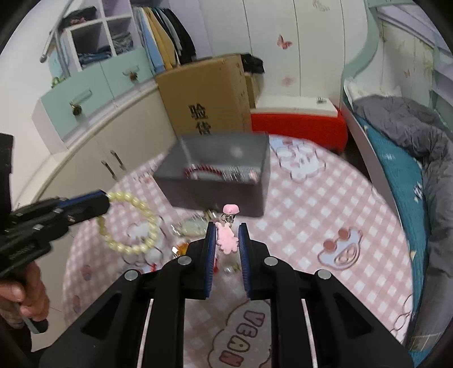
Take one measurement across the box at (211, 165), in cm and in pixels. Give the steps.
Real size ≈ 11.5 cm
Opposite edges: (206, 210), (216, 133)
Size in the image = √((216 − 206)² + (210 − 133)²) = 78 px
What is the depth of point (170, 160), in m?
0.25
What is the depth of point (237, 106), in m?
0.87
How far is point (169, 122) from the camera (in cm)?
104.6
